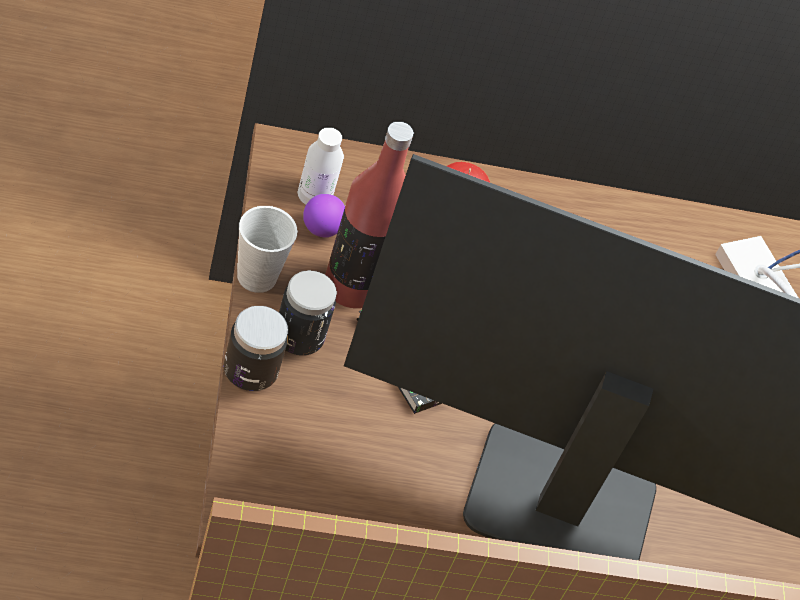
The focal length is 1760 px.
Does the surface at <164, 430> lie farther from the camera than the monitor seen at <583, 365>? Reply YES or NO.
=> YES
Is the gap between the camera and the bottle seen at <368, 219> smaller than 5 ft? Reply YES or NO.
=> NO
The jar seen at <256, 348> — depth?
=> 6.8 ft, roughly.
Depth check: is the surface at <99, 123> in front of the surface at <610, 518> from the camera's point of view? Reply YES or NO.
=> NO
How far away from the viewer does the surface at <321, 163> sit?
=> The surface at <321, 163> sits about 7.5 ft away.
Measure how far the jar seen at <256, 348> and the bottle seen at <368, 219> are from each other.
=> They're about 0.7 ft apart.
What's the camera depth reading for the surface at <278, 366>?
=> Roughly 7.0 ft from the viewpoint.
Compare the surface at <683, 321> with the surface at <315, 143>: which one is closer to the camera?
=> That would be the surface at <683, 321>.
